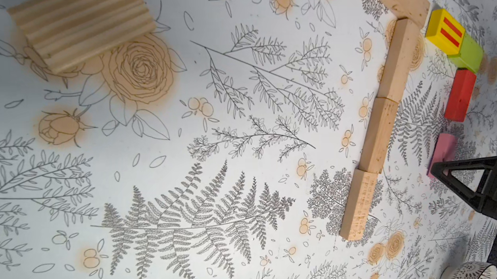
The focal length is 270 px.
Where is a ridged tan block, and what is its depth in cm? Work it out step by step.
Location: (364, 180)
Edge pixels: (349, 240), (366, 171)
Apparent size = sqrt((366 - 349)^2 + (240 - 171)^2) = 71 px
True size: about 7.4 cm
Depth = focal length * true size / apparent size = 270 * 7.4 / 71 = 28.1 cm
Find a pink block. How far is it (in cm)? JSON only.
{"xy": [446, 140], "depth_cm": 37.1}
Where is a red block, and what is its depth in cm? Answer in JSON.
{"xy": [465, 79], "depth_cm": 35.3}
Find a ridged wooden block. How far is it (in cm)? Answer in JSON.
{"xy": [78, 21], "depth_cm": 14.0}
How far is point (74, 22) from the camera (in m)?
0.139
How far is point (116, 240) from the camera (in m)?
0.185
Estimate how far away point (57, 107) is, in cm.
15.3
